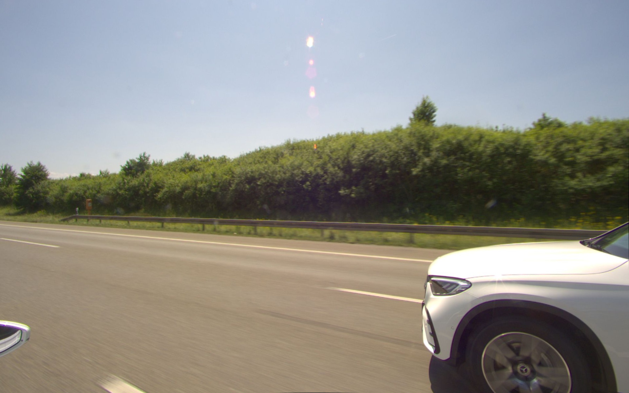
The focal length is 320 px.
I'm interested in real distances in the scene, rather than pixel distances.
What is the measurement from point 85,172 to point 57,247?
5097cm

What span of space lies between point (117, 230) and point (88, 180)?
111ft

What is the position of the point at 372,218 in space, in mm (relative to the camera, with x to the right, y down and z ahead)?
(3981, 1071, 22181)

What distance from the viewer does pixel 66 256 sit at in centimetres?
948

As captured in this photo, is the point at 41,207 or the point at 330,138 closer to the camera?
the point at 330,138

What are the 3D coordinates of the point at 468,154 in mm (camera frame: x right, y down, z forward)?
(9329, -2786, 19495)

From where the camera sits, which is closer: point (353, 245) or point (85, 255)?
point (85, 255)

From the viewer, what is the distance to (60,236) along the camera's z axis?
15272 millimetres

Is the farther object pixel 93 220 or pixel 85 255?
pixel 93 220

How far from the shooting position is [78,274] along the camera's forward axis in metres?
6.99

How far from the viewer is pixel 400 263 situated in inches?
333

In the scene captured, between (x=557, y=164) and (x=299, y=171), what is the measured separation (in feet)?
54.2

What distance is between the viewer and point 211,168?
121 feet

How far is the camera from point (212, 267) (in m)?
7.81

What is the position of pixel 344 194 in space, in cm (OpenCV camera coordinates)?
(211, -55, 2320)

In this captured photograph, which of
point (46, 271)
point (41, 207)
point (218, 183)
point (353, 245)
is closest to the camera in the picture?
point (46, 271)

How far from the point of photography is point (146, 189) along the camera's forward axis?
124 feet

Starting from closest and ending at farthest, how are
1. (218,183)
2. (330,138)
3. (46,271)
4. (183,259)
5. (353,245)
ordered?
(46,271) → (183,259) → (353,245) → (218,183) → (330,138)

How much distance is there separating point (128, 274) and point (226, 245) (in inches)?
207

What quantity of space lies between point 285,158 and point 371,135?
25.3ft

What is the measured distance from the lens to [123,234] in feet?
53.8

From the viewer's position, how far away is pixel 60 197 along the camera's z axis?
45598 mm

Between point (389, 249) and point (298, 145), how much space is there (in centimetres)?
2266
